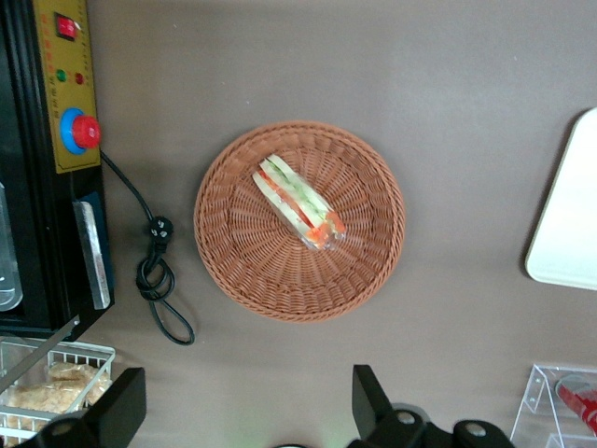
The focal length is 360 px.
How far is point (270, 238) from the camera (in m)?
0.555
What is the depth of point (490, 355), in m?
0.622
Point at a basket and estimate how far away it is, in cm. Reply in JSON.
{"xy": [289, 282], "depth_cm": 57.4}
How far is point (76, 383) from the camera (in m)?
0.591
